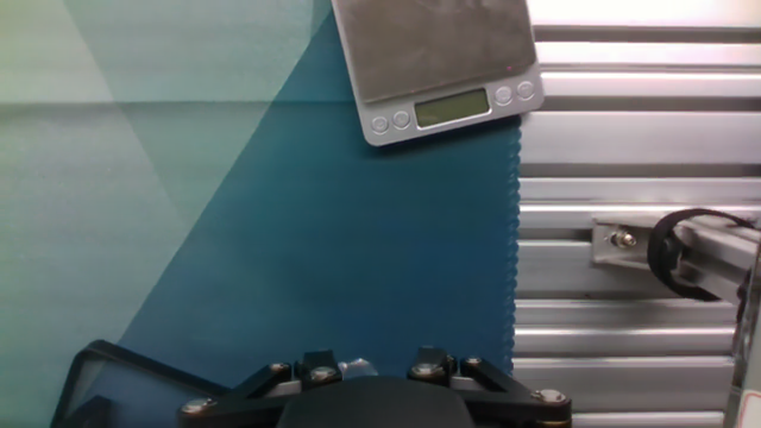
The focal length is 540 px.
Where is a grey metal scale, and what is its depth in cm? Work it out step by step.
Location: (434, 65)
Opposite edges: (349, 75), (532, 32)
Size in pixels = √((532 - 349)² + (75 - 32)²) = 188 px
Physical size ≈ 10.3 cm
Depth = focal length × physical size / size in pixels = 540 × 10.3 / 188 = 29.6 cm
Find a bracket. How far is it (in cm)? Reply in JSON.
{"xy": [683, 241], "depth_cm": 29.2}
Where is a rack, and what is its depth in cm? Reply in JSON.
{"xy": [107, 369], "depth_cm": 33.6}
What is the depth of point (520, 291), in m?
0.337
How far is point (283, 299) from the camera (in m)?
0.332
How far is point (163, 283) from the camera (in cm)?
32.9
